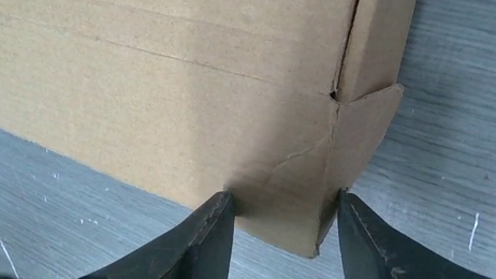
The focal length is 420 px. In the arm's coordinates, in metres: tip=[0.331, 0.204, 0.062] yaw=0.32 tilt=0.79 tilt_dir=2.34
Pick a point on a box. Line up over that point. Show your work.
Box: at (192, 40)
Spot straight below the gripper: (282, 198)
Error right in the image: about -0.024 m
Error up in the image: about 0.054 m
Image right, in the arm's axes = (cos(yaw), sin(yaw)) = (cos(0.32), sin(0.32)) = (0.949, 0.315)
Image up, in the arm's axes = (-sin(yaw), cos(yaw)) = (-0.315, 0.949)
Move = error right * image right + error up * image up = -0.024 * (0.949, 0.315) + 0.054 * (-0.315, 0.949) = (-0.040, 0.044) m
Goal = tip + move = (0.331, 0.204) + (-0.040, 0.044) = (0.291, 0.248) m
Length of the move = sqrt((-0.040)^2 + 0.044^2) = 0.059 m
Already lined up (within 0.02 m)? 0.059 >= 0.02, so no
